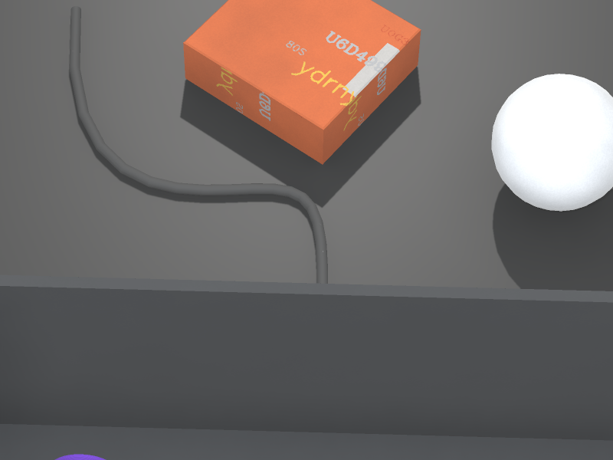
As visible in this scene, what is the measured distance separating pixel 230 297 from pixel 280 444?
11.5cm

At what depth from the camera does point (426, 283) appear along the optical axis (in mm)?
1009

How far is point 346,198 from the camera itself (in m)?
1.04

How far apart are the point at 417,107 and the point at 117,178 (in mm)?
158

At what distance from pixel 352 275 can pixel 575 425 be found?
0.446ft

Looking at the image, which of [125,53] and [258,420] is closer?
[258,420]

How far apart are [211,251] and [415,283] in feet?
0.33

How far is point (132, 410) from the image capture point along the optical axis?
0.95 meters

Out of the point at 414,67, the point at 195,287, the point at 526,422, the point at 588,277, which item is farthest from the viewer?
the point at 414,67

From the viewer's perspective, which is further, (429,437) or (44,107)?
(44,107)

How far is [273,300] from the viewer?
2.845ft

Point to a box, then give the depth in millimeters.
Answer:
(303, 65), 1046 millimeters

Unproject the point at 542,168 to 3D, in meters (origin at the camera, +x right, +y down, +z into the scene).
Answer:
(0.112, -0.029, 0.988)

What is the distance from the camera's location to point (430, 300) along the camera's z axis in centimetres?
86.4

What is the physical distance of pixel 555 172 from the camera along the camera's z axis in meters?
0.99

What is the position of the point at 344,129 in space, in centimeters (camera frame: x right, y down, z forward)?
(1.9, -5.1, 104.7)

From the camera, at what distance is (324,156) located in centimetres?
104.4

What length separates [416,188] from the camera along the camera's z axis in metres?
1.04
